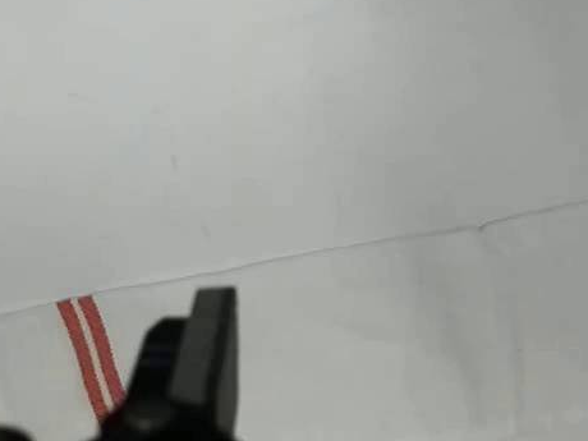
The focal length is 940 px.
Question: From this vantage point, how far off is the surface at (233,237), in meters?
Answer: 0.574 meters

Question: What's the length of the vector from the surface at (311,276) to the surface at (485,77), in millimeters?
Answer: 159 millimeters

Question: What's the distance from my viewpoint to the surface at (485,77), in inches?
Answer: 20.8 inches

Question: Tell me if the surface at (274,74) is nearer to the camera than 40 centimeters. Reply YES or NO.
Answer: NO

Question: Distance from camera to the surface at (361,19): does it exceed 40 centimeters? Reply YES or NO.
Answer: YES

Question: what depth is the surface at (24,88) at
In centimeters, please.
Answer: 56.0 centimeters

